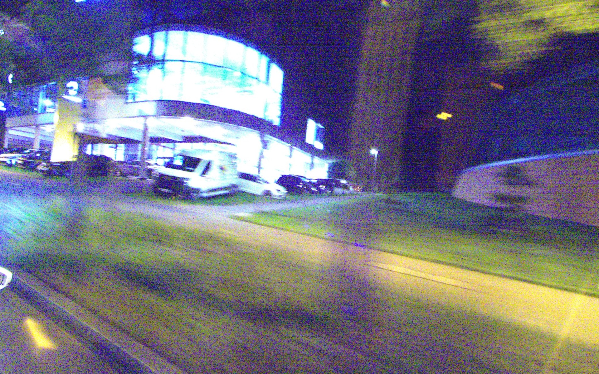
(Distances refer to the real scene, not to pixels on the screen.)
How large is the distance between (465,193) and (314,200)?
11.5 metres

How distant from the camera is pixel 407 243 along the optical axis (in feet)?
28.1

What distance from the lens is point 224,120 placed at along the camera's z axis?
2258 centimetres

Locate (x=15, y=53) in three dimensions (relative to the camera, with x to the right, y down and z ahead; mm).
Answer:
(-5147, -2463, 5556)

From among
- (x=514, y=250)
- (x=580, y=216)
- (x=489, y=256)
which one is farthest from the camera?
(x=580, y=216)

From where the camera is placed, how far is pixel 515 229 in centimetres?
1113

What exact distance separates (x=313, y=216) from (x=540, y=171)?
1281 cm

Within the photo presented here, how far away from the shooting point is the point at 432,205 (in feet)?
61.1

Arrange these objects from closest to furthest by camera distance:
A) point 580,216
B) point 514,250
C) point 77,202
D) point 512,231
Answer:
point 77,202
point 514,250
point 512,231
point 580,216

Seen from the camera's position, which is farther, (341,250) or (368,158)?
(341,250)

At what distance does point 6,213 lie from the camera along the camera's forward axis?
7.36 metres

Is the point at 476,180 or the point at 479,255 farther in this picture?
the point at 476,180

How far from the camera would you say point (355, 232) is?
2927 millimetres

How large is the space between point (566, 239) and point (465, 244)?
4.10 m

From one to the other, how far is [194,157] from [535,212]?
1735 cm

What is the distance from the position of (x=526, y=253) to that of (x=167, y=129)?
99.6ft

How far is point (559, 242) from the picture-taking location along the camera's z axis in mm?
9424

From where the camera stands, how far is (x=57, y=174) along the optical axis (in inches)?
719

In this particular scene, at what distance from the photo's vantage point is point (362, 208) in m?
2.92

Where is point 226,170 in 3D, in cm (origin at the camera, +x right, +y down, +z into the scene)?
(-407, -128, 1678)

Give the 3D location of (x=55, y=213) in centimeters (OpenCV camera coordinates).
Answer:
(-508, 36, 637)

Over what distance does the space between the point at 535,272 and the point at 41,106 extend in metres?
40.1
